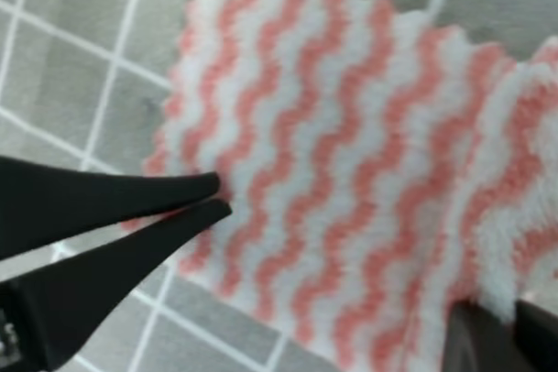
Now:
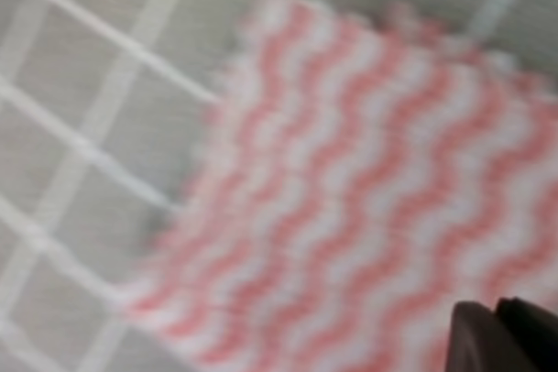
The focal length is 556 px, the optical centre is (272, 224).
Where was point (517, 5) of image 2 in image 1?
out of view
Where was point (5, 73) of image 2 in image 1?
out of view
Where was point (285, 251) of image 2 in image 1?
hidden
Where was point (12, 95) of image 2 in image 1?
out of view
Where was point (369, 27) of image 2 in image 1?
out of view
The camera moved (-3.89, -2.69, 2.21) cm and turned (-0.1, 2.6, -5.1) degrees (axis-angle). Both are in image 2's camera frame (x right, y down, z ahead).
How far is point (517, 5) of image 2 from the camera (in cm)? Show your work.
In image 1: out of view, so can't triangulate
Estimated depth ≈ 15.2 cm
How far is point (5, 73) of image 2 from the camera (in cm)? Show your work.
In image 1: out of view, so can't triangulate
Estimated depth ≈ 20.9 cm
